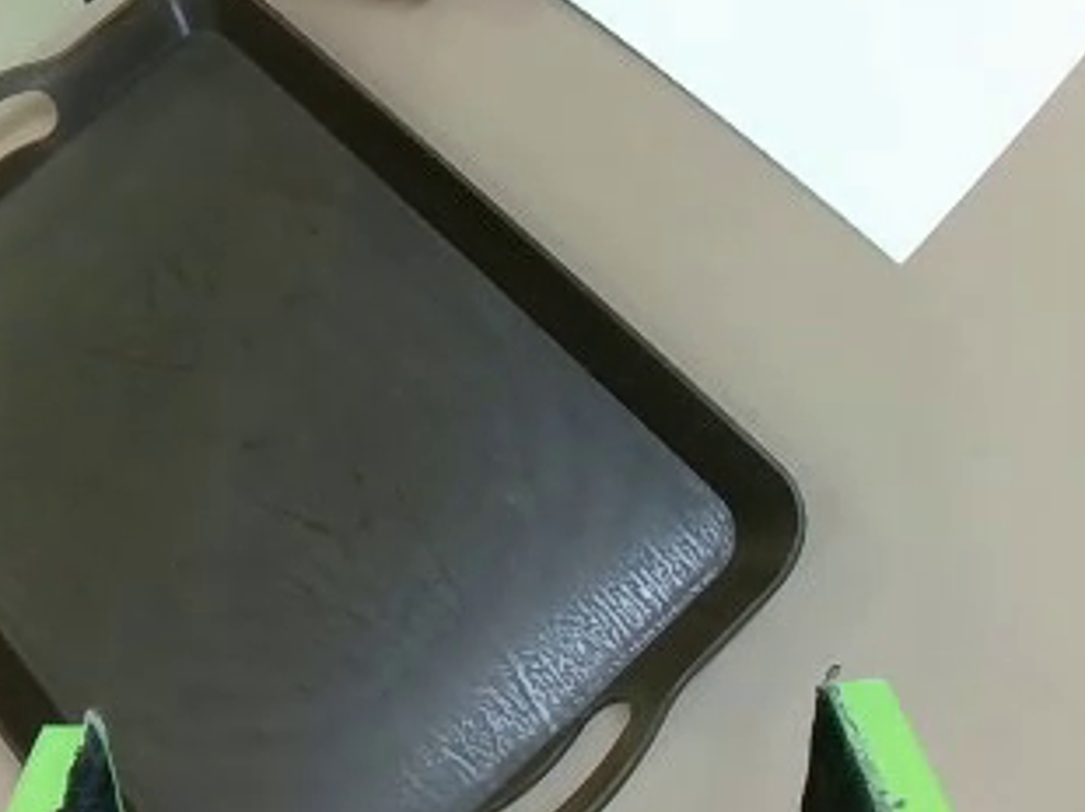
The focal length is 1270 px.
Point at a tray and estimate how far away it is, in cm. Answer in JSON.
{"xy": [229, 439], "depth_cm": 52.1}
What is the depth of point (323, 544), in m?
0.50
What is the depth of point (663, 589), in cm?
47.6
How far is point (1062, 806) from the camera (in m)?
0.42
